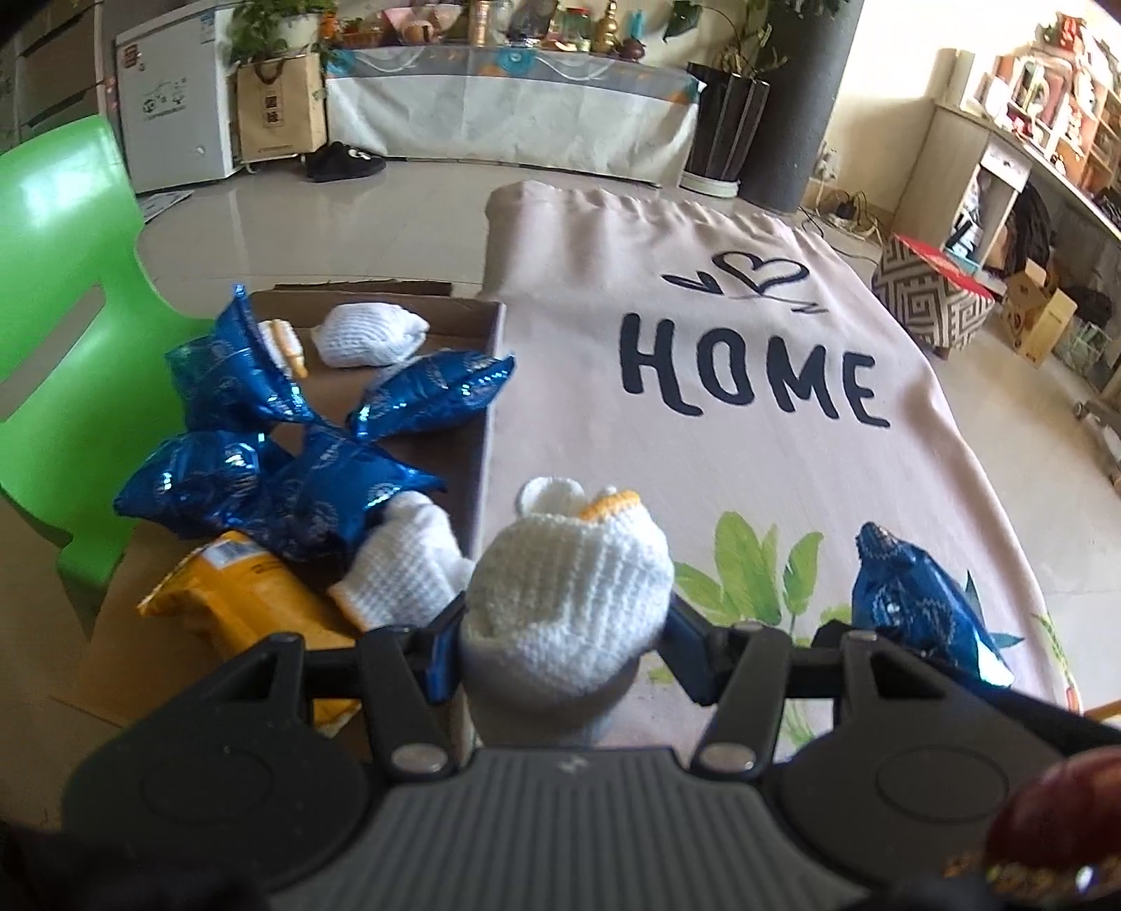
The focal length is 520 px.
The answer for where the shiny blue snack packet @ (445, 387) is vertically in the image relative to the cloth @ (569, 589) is up.
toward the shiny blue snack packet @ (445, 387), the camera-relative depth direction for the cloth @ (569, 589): farther
